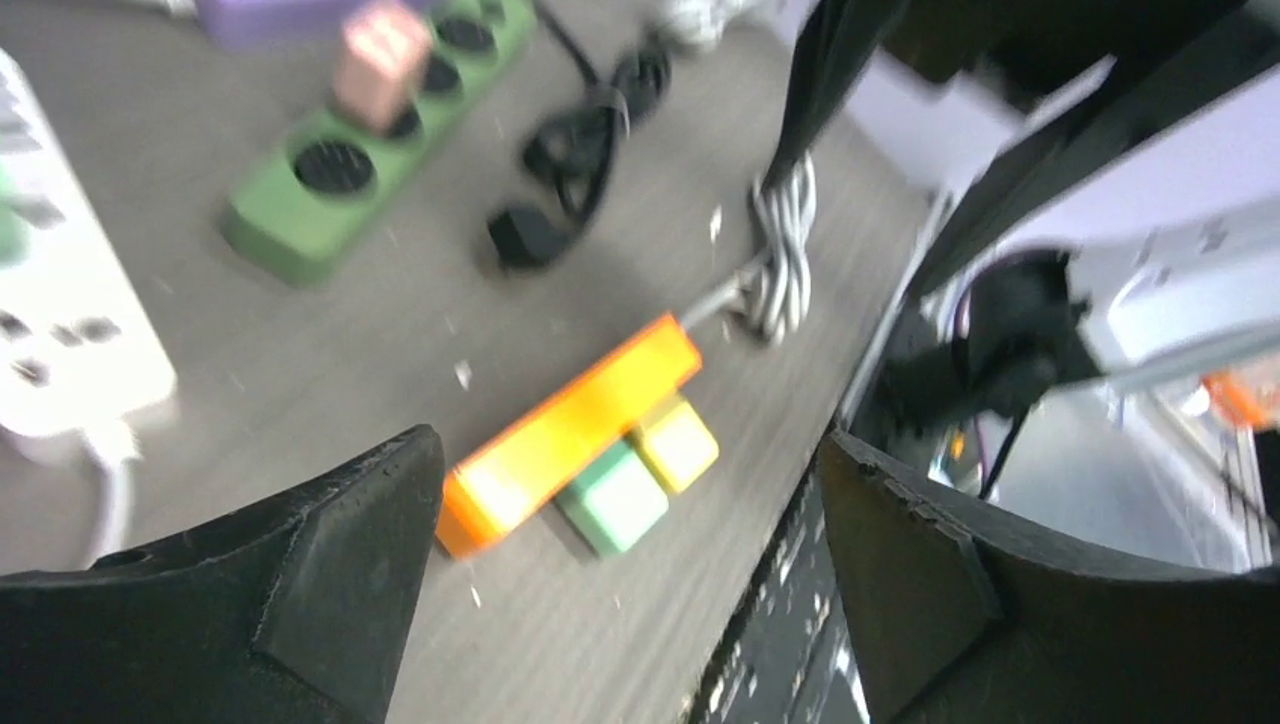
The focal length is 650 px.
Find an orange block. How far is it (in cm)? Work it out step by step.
Pixel: (518, 471)
Edge pixels: (539, 406), (585, 466)
Size in pixels = sqrt((585 - 539)**2 + (466 - 406)**2) = 76 px
Actual size ~ 3.3 cm
Depth = focal length * actual size / size in pixels = 650 * 3.3 / 76 = 28.2 cm
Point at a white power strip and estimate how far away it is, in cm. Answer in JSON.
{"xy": [86, 370], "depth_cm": 22.1}
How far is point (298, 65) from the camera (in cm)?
34.7
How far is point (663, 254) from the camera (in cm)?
43.6
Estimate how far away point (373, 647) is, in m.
0.110
